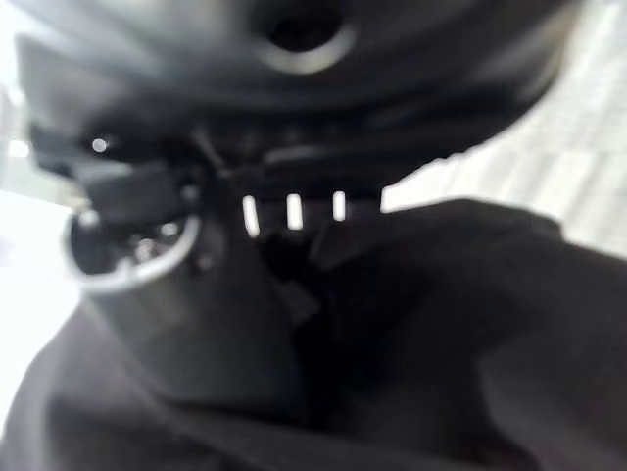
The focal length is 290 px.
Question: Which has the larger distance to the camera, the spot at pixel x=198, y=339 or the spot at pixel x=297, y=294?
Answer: the spot at pixel x=297, y=294

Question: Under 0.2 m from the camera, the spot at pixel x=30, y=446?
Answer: yes

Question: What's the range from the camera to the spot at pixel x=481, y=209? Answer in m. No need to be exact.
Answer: approx. 0.11 m

